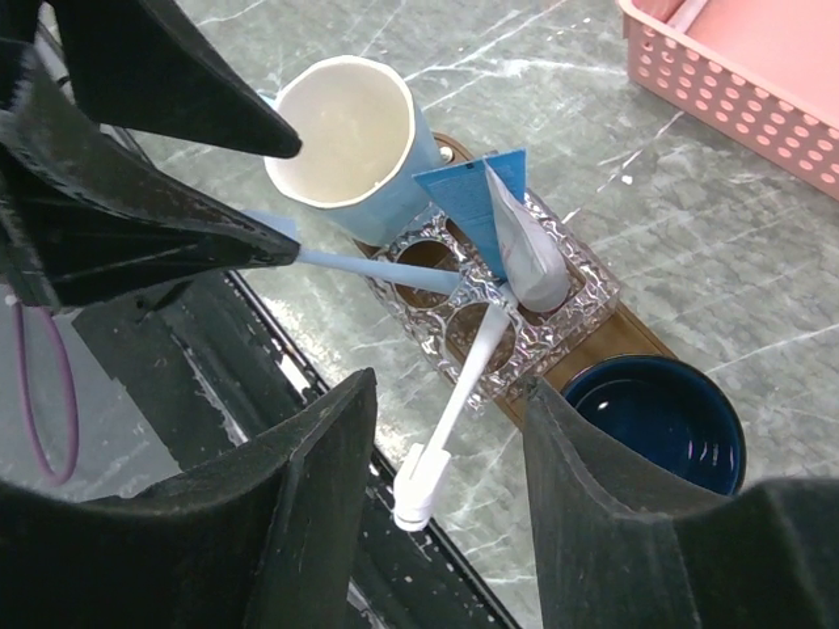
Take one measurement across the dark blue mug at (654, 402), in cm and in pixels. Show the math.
Actual span ≈ 7.7 cm
Edges: (595, 365), (745, 461)
Span in pixels = √((745 − 595)² + (461 − 365)²) = 178 px
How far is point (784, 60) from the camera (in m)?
0.38
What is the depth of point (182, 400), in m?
0.43
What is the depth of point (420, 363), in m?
0.40
